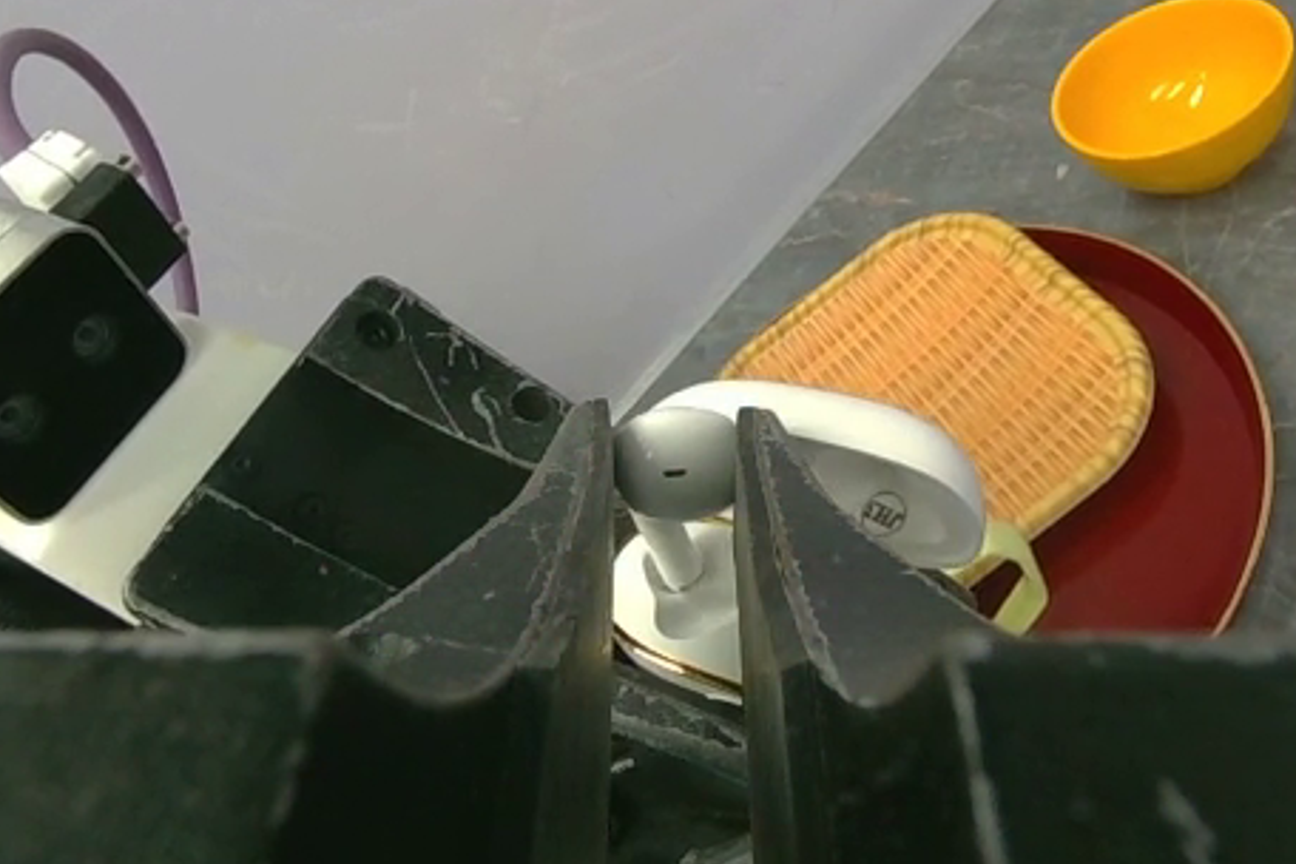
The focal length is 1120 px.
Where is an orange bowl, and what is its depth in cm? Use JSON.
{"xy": [1172, 100], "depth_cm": 55.7}
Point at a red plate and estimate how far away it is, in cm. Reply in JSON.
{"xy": [1152, 555], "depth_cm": 43.5}
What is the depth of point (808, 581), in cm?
8.8
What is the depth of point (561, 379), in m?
0.745
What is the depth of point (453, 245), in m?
0.678
